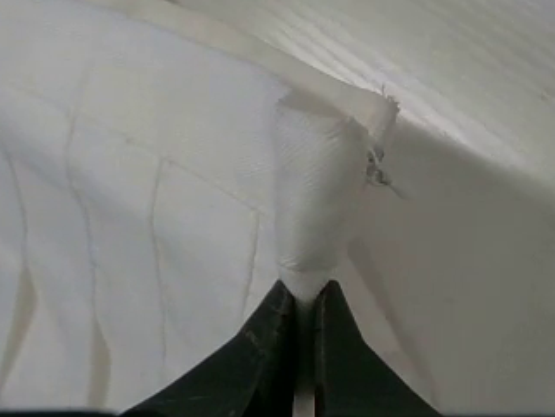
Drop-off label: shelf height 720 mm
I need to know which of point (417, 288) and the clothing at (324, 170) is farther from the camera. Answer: point (417, 288)
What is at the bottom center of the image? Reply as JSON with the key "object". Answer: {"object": "dark gripper fingers"}
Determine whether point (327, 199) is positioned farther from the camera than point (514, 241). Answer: no
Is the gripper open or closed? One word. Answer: Closed
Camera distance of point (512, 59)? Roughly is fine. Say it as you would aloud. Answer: ten inches
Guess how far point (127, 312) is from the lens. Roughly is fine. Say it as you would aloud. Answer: eleven inches
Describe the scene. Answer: A dark two-fingered gripper is pinching a piece of white fabric with visible seams or pleats. Some loose threads stick out near a corner of the cloth. The surface behind it is also pale.
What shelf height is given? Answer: The shelf height given is 720 mm.
